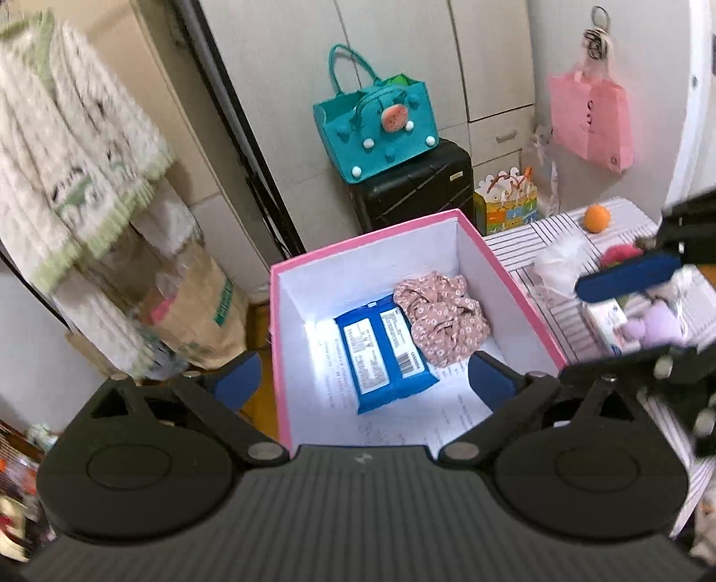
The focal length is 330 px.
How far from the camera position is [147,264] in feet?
3.435

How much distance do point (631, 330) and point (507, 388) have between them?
11.04 inches

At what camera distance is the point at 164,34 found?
708 millimetres

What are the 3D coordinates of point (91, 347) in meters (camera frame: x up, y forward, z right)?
(-0.248, 0.860, -0.937)

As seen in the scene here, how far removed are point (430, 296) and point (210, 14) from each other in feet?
2.797

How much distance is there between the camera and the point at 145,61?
66.6 cm

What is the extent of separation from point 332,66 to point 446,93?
15.67 inches

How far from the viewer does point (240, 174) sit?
1.149 m

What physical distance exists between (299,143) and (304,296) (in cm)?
69.4

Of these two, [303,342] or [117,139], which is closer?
[303,342]

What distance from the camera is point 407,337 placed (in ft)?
1.135

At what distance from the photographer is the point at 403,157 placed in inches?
34.21

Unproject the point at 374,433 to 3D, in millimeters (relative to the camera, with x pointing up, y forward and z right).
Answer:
(-153, 298, 13)

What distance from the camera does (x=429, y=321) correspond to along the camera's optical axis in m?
0.327

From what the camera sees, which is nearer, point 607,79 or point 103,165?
point 103,165

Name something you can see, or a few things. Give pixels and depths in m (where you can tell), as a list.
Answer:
- purple plush (656,325)
- blue wipes pack (385,353): 0.341 m
- floral scrunchie (440,318): 0.328 m
- white puff (560,269): 0.321 m
- pink box (514,286): 0.254 m

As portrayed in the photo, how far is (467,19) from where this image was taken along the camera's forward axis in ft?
2.597

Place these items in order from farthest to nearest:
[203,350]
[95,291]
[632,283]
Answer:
[203,350] > [95,291] > [632,283]
